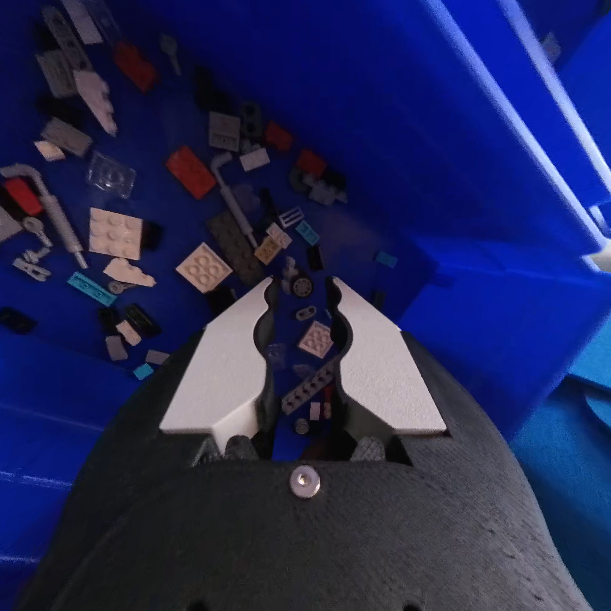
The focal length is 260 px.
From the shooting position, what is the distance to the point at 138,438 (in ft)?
0.198

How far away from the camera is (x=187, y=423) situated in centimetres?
6.4

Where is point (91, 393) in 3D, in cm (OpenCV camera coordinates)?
(-12.0, 4.9, 14.4)

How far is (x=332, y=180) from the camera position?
16.4cm

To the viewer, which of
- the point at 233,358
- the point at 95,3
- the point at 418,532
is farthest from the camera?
the point at 95,3

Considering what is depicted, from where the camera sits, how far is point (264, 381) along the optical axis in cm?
7.5

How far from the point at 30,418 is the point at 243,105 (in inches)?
7.36

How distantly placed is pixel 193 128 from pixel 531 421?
244 millimetres

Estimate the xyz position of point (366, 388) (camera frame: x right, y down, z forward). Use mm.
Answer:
(18, 24, 74)

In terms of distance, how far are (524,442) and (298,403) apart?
0.141m

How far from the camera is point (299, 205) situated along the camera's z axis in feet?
0.550

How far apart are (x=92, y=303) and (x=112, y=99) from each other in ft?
0.361

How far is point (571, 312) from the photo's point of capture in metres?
0.130

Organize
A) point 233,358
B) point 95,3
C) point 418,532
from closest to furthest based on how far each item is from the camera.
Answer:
point 418,532, point 233,358, point 95,3

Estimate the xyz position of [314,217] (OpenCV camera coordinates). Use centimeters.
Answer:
(0.6, -5.9, 17.3)

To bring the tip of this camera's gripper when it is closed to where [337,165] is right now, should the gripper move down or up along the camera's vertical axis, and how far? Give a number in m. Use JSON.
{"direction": "up", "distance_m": 0.072}

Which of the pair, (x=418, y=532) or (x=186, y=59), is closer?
(x=418, y=532)

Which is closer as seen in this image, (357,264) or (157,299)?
(157,299)

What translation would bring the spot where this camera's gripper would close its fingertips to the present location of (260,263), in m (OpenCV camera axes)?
(-0.028, -0.013, 0.018)

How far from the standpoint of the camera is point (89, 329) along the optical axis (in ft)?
0.520

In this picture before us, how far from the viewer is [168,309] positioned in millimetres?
167

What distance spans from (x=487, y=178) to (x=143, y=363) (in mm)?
215

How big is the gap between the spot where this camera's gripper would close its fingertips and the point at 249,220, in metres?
0.052

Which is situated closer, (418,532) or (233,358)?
(418,532)

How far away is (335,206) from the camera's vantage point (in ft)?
0.568

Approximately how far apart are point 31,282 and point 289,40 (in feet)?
0.581

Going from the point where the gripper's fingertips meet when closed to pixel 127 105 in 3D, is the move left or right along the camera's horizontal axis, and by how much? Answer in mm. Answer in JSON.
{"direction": "left", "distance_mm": 89}
